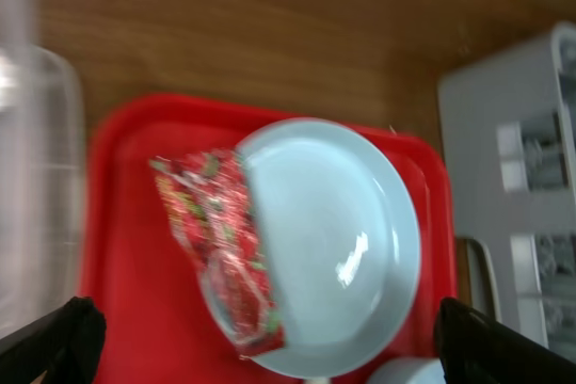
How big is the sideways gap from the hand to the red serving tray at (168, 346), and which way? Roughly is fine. Around 6 cm to the left.
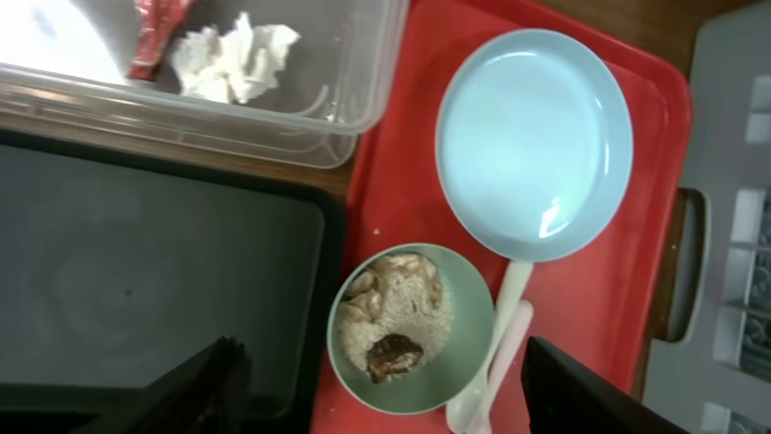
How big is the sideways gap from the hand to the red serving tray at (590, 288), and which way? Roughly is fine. Around 19 cm to the right.
